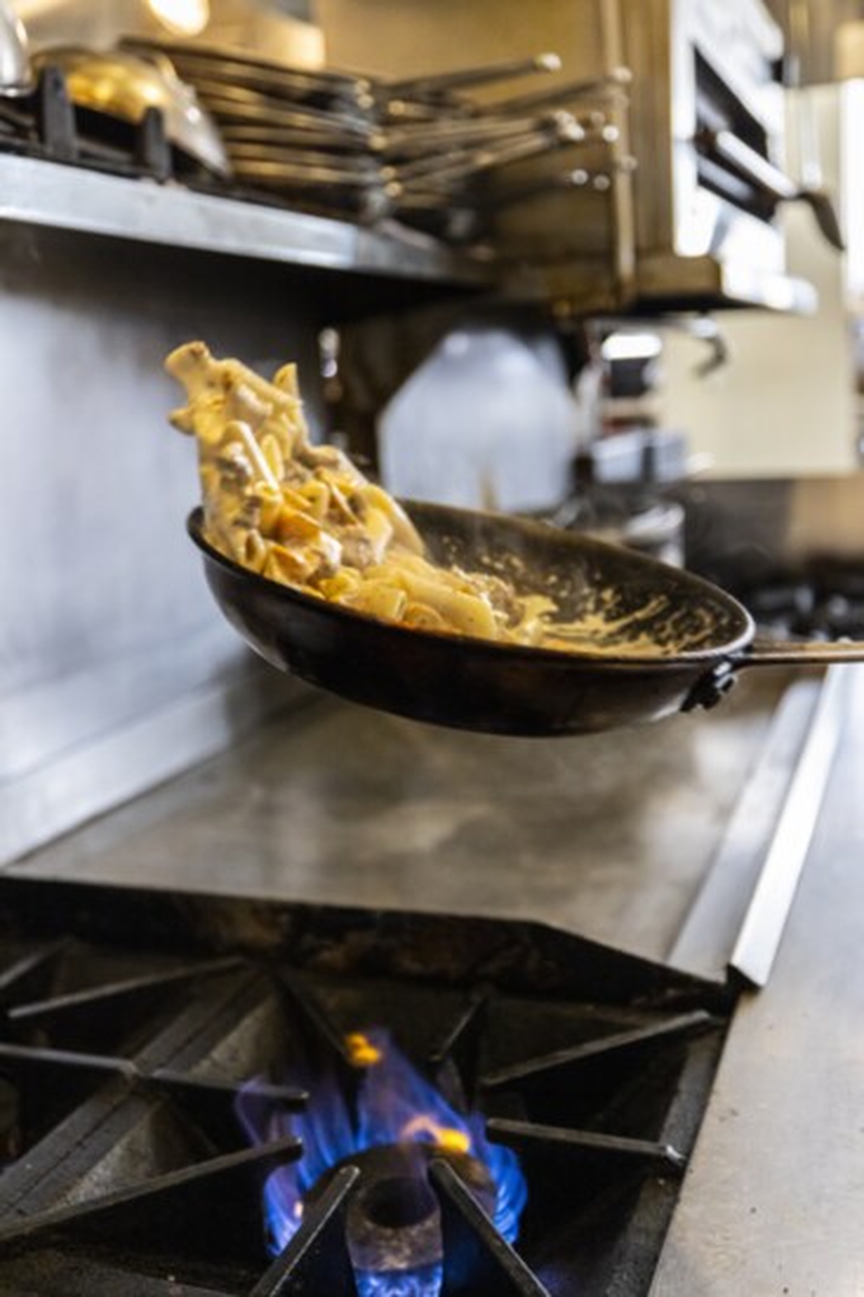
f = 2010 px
> What is the maximum extent of the pan rim in inches?
11.0
